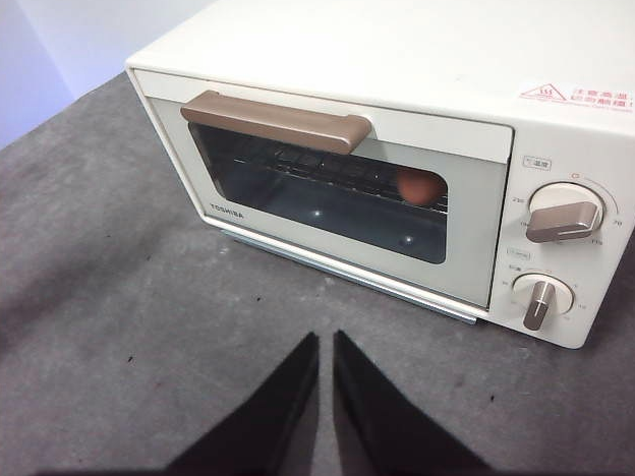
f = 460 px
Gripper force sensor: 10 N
Input: Is the spot at pixel column 344, row 170 at a shallower depth than the spot at pixel column 339, row 138?
Output: No.
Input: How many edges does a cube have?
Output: 12 edges
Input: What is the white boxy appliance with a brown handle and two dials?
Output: It is a Toshiba toaster oven.
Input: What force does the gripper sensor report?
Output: 10 N
Input: From this vantage point, how far off is the spot at pixel column 158, row 420? Reply in plain English.
Output: From the viewpoint of this photo, the spot at pixel column 158, row 420 is 14.2 in away.
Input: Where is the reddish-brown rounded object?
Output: It is inside the toaster oven, on the wire rack.
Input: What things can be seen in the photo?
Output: A toaster oven, an egg-like object, a dark grey surface and dark gripper fingers
Input: Can you see whether the oven at column 398, row 144 or the spot at pixel column 245, row 366 is farther from the camera? Reply in plain English.
Output: When the oven at column 398, row 144 and the spot at pixel column 245, row 366 are compared by camera distance, the farther is the spot at pixel column 245, row 366.
